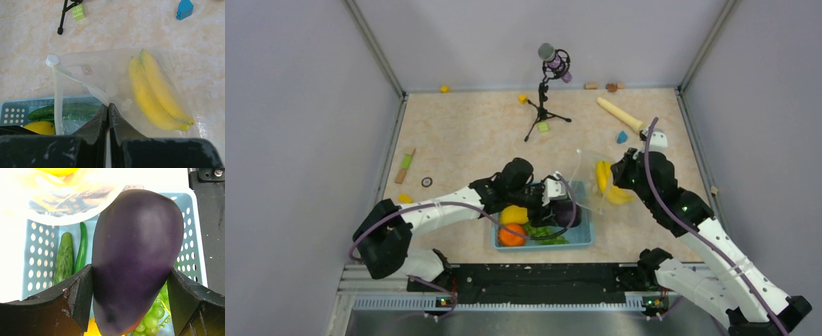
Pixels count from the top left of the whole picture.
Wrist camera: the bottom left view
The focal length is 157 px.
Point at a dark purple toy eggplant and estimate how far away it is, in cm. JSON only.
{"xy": [133, 256], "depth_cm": 10.1}
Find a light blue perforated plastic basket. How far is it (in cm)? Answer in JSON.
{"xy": [192, 234], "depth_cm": 20.0}
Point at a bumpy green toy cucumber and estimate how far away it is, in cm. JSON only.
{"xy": [64, 259], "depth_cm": 22.9}
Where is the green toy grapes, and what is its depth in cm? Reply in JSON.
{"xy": [151, 319], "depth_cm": 20.5}
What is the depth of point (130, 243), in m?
0.099
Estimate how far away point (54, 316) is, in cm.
6.8
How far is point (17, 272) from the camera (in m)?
0.250
